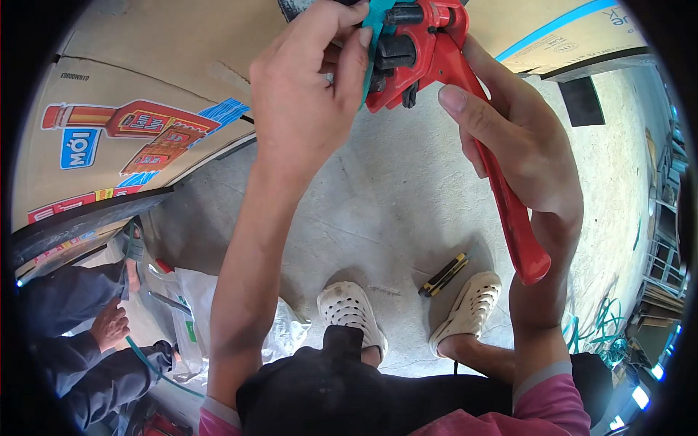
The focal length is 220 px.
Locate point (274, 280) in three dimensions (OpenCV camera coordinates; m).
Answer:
(-0.082, 0.061, 0.216)

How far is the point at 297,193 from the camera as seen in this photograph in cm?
16.2

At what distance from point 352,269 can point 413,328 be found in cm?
24.7

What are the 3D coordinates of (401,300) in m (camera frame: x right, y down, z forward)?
(0.117, 0.190, 0.515)

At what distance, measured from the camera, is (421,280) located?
50.4 centimetres

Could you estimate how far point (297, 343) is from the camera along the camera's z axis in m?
0.490

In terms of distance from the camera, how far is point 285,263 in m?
0.491

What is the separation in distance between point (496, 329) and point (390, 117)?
2.320 feet

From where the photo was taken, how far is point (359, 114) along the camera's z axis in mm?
434

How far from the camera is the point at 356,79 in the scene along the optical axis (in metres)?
0.128

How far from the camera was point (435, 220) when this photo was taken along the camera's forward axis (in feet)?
1.557

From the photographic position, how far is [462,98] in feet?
0.358

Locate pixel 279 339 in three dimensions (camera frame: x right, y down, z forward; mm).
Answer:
(-183, 290, 474)

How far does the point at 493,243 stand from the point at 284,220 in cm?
52.7

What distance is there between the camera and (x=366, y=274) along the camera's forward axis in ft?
1.646
